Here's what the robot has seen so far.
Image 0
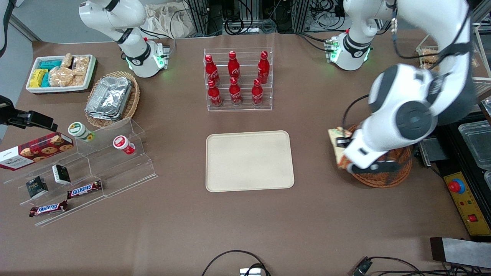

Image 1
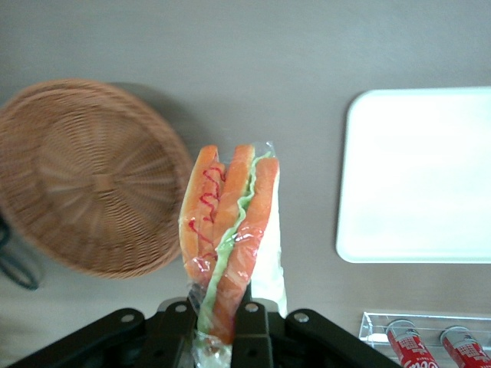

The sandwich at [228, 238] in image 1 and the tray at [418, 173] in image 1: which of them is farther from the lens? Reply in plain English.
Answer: Between the sandwich at [228, 238] in image 1 and the tray at [418, 173] in image 1, the more distant from the lens is the tray.
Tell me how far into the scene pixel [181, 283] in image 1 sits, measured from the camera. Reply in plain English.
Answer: The distance from the camera to pixel [181, 283] in image 1 comes out to 20.7 inches.
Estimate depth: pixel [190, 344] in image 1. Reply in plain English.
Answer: From where the picture was taken, pixel [190, 344] in image 1 is about 3.9 inches away.
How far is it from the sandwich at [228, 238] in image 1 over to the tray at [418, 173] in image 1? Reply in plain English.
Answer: The real-world distance between the sandwich at [228, 238] in image 1 and the tray at [418, 173] in image 1 is approximately 15.5 inches.
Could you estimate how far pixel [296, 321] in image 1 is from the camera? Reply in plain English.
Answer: As far as I can tell, pixel [296, 321] in image 1 is 4.2 inches from the camera.
